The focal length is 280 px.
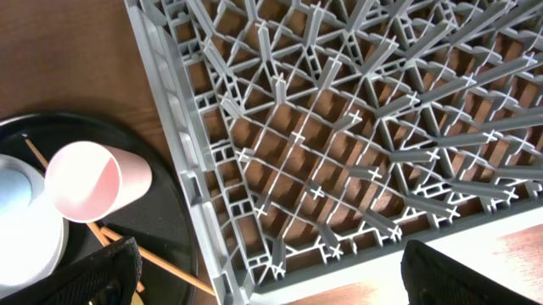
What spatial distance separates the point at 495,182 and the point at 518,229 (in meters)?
0.052

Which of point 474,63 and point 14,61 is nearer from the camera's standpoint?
point 474,63

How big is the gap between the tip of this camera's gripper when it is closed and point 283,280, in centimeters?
24.9

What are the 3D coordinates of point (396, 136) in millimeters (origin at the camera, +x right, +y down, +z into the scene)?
(150, -18, 323)

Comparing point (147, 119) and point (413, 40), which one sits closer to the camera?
point (413, 40)

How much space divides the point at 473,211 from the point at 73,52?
0.538 metres

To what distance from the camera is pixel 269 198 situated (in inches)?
13.21

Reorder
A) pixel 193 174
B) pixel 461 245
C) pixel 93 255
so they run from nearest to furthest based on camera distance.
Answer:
pixel 93 255 < pixel 193 174 < pixel 461 245

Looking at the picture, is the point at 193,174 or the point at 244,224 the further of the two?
the point at 244,224

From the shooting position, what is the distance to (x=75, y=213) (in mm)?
272

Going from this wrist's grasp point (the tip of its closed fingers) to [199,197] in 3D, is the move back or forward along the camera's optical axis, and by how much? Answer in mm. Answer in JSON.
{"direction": "forward", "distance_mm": 157}

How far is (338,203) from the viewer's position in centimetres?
32.5

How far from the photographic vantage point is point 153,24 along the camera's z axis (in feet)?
0.901

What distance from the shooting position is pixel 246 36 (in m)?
0.333

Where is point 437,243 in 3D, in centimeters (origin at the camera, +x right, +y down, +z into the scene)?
(18.2, 9.9, 29.5)

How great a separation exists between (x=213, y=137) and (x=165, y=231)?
0.131 m

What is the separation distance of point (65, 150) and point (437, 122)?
39.6 centimetres

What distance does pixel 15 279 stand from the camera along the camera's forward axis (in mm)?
347

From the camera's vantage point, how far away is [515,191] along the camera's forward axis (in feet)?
1.016

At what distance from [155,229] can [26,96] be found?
0.249 m

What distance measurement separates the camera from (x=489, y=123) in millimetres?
296

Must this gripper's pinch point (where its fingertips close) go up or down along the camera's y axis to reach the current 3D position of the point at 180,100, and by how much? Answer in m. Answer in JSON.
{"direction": "up", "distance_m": 0.088}

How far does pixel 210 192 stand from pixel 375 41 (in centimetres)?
26.6

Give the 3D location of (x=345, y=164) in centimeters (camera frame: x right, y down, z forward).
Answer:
(9.3, 1.6, 33.3)

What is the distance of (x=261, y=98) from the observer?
13.19 inches

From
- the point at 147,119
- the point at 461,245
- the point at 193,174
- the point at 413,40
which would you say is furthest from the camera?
the point at 147,119

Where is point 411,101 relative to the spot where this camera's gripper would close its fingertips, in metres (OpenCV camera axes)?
(0.131, -0.081, 0.156)
